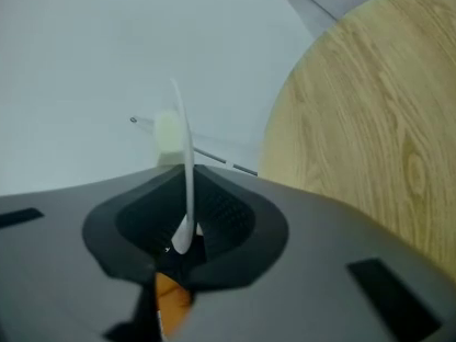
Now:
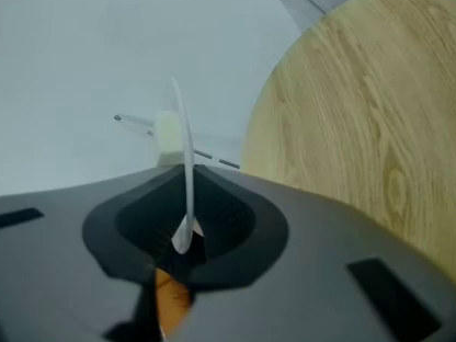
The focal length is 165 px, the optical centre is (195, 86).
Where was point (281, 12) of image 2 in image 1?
[294, 19]
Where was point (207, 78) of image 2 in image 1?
[223, 83]
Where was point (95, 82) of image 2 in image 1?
[113, 84]
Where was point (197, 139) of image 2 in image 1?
[210, 143]
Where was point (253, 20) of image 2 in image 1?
[268, 27]
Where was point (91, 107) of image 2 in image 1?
[107, 109]
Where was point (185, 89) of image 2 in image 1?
[201, 93]
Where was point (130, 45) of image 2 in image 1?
[149, 49]
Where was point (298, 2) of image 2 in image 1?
[311, 10]
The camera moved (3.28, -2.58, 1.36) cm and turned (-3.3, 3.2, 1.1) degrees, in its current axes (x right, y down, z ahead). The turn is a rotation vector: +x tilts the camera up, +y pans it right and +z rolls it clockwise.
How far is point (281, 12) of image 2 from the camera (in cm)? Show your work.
Same point in image 1: (294, 19)
Lens distortion: too large to triangulate
Estimated depth ~ 81.0 cm
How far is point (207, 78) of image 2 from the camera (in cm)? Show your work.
Same point in image 1: (223, 83)
Lens distortion: small
With the camera's turn undone = (223, 83) rotated by (3.3, -3.2, -1.1) degrees = (214, 73)
Disparity in x = 214 - 207 = 7 px, too small to triangulate
Estimated depth ~ 80.2 cm
